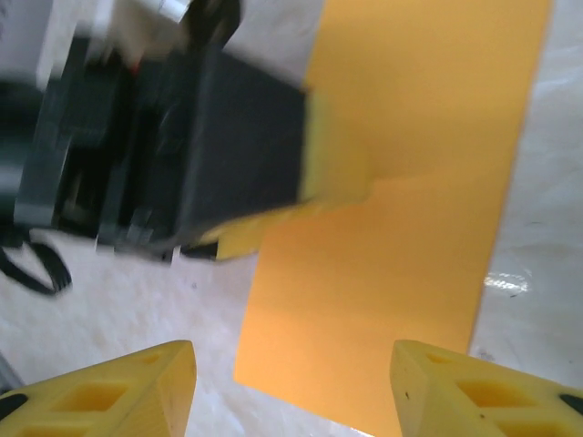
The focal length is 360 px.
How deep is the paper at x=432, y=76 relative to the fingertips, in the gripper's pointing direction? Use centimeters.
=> roughly 11.2 centimeters
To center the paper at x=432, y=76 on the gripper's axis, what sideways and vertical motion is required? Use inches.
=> right by 2.6 inches; up by 2.4 inches
